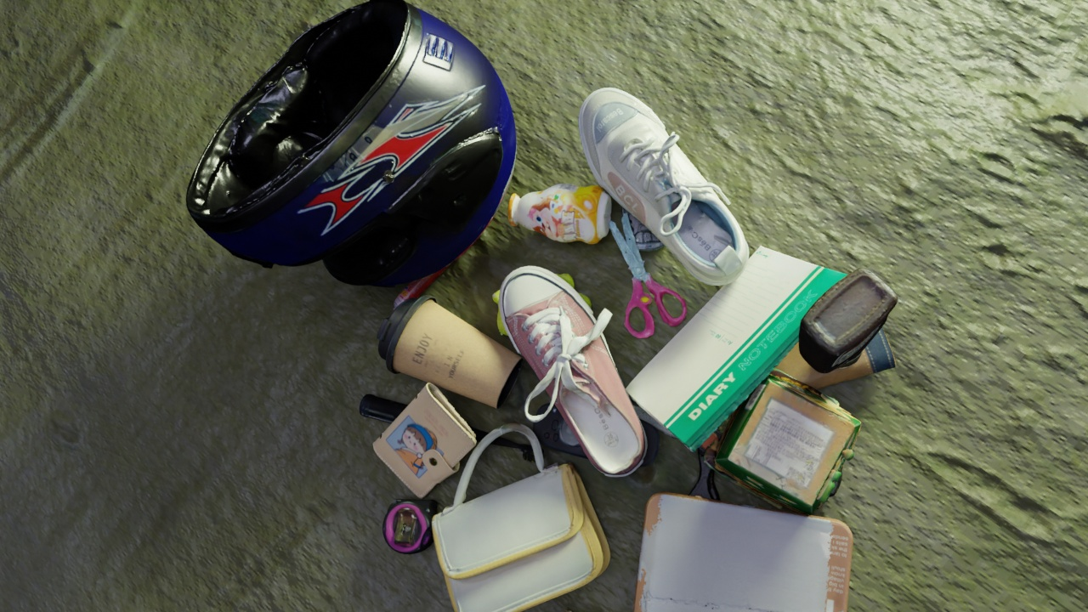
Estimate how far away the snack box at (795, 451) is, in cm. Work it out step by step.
Edge pixels: (728, 420), (842, 477)
Physical size across the line of sight ≈ 11.4 cm
Size in the image = √((842 - 728)² + (477 - 420)²) = 127 px
Focal length ≈ 780 px
Distance = focal length × physical size / size in the image = 780 × 11.4 / 127 = 70.0 cm
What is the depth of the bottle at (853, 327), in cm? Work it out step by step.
Edge pixels: (878, 276), (809, 365)
Physical size across the line of sight ≈ 9.5 cm
Size in the image = √((878 - 809)² + (365 - 276)²) = 113 px
Distance = focal length × physical size / size in the image = 780 × 9.5 / 113 = 65.6 cm
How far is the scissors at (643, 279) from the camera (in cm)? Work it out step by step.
Edge pixels: (610, 222), (678, 325)
Physical size across the line of sight ≈ 13.0 cm
Size in the image = √((678 - 610)² + (325 - 222)²) = 123 px
Distance = focal length × physical size / size in the image = 780 × 13.0 / 123 = 82.4 cm
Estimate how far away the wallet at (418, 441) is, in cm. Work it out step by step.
Edge pixels: (393, 473), (457, 412)
Physical size across the line of sight ≈ 9.4 cm
Size in the image = √((457 - 393)² + (473 - 412)²) = 88 px
Distance = focal length × physical size / size in the image = 780 × 9.4 / 88 = 83.3 cm
